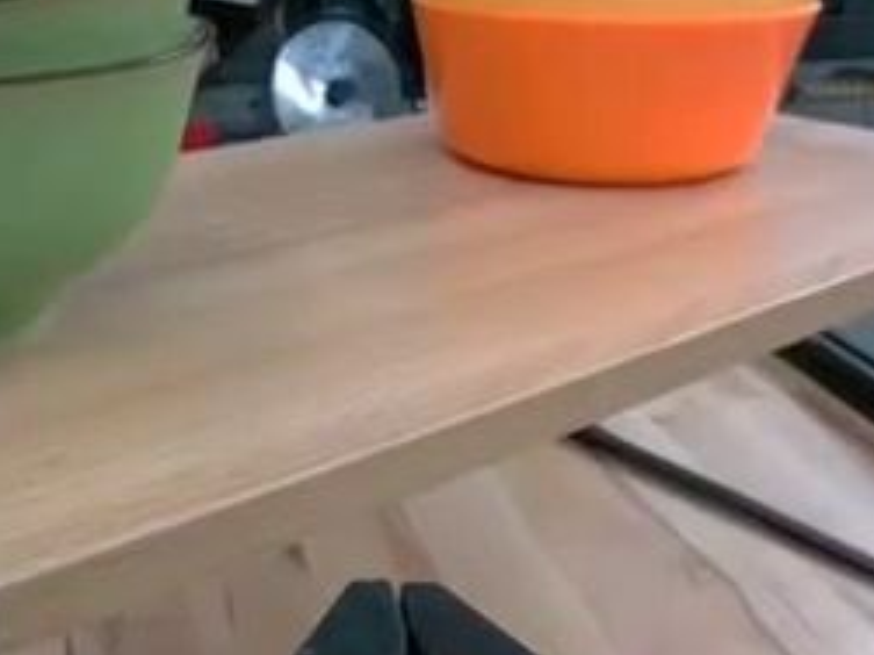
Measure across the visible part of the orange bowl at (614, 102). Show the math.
Real size: about 9.8 cm
Edge pixels: (431, 88), (779, 98)
Size in the image = sqrt((779 - 431)^2 + (98 - 88)^2) = 348 px
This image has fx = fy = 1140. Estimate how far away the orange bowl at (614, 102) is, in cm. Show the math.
Depth = focal length * real size / size in the image = 1140 * 9.8 / 348 = 32.1 cm
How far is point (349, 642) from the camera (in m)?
0.092
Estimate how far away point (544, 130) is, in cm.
31.4
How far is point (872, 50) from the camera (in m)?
4.741
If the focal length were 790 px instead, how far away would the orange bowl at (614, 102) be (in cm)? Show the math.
Depth = focal length * real size / size in the image = 790 * 9.8 / 348 = 22.2 cm
